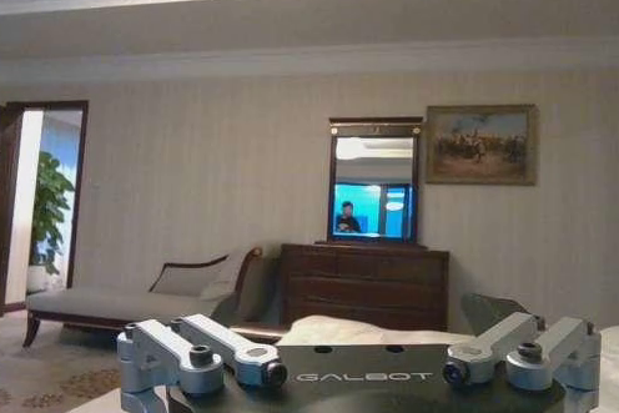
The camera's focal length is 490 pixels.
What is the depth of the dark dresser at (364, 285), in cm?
330.0
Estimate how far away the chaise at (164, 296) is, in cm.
363.0
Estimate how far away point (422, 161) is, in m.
3.750
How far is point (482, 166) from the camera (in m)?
3.650
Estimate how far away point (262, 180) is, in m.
4.022
